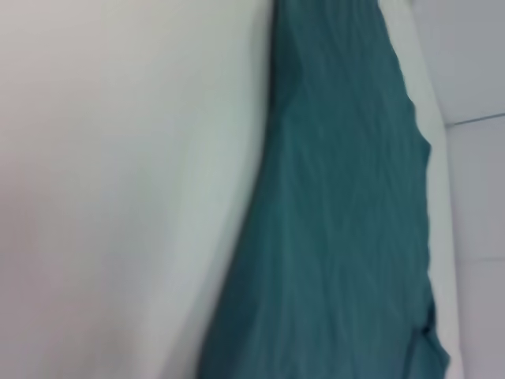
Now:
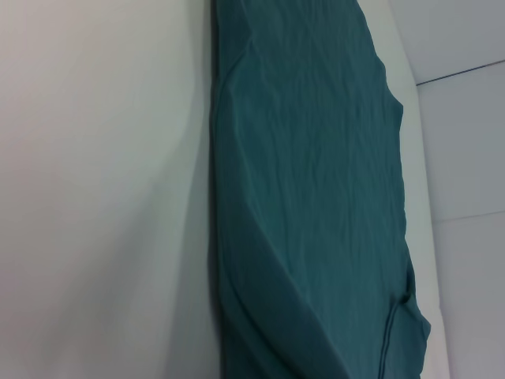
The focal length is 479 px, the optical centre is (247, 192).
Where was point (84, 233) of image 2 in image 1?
[170, 227]
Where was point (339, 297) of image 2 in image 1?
[365, 317]
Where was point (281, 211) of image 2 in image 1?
[318, 230]
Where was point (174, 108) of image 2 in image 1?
[238, 132]
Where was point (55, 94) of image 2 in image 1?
[156, 115]
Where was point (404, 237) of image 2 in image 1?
[427, 272]
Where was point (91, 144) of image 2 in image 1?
[178, 156]
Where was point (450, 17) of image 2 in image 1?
[481, 64]
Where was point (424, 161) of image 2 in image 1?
[449, 201]
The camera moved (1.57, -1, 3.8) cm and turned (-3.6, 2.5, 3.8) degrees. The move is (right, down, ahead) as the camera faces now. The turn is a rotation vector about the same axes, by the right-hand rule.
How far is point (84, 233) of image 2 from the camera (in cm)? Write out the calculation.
Same point in image 1: (170, 227)
Lens distortion: small
Without the rotation = (170, 227) rotated by (3.6, -2.5, -3.8) degrees = (150, 203)
Disparity in x = 150 − 84 = 66 px
Pixels from centre = 150 − 247 = -97 px
Depth = (focal length × move right − pixels from centre × move ahead) ÷ disparity = (479 × 1.57 − (-97) × 3.8) ÷ 66 = (752.03 − (-368.6)) ÷ 66 = 1120.63 ÷ 66 = 17.0 cm
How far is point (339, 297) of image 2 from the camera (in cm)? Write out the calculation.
Same point in image 1: (365, 317)
Lens distortion: small
Without the rotation = (365, 317) rotated by (3.6, -2.5, -3.8) degrees = (348, 277)
Disparity in y = 277 − 297 = -20 px
Pixels from centre = 277 − 192 = 85 px
Depth = (focal length × move down − pixels from centre × move ahead) ÷ disparity = (479 × (-1) − 85 × 3.8) ÷ (-20) = (-479 − 323) ÷ (-20) = -802 ÷ (-20) = 40.1 cm
